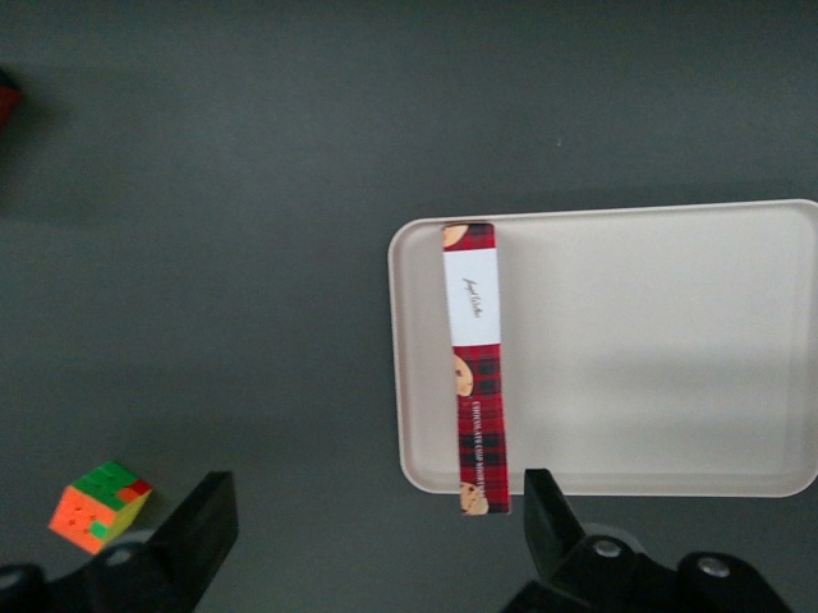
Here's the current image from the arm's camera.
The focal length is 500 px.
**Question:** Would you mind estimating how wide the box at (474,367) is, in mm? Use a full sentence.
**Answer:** In reality, the box at (474,367) is 35 millimetres wide.

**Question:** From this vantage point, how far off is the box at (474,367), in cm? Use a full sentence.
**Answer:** From where the picture was taken, the box at (474,367) is about 38.4 centimetres away.

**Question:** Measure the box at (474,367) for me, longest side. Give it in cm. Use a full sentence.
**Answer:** The real-world length of the box at (474,367) comes to approximately 22.9 centimetres.

